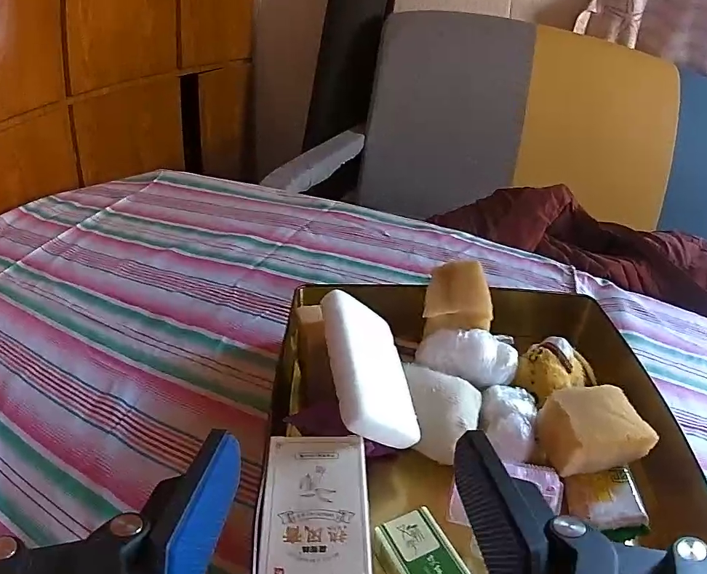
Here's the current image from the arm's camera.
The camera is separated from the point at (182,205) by 64.0 cm.
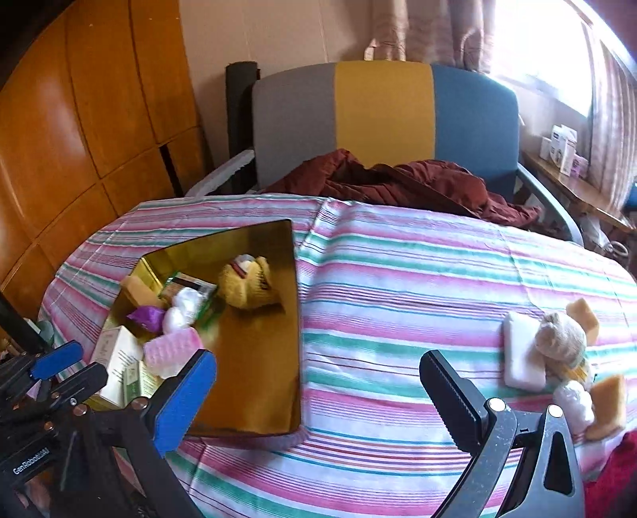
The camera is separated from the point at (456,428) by 6.8 cm.
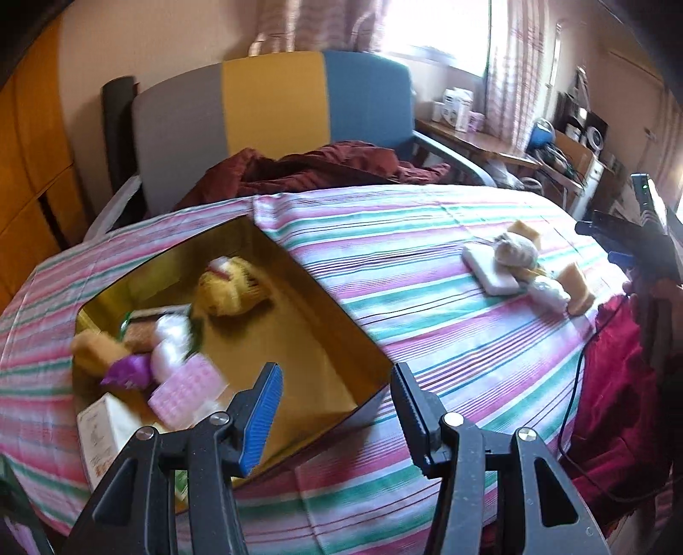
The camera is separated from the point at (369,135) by 88.9 cm.
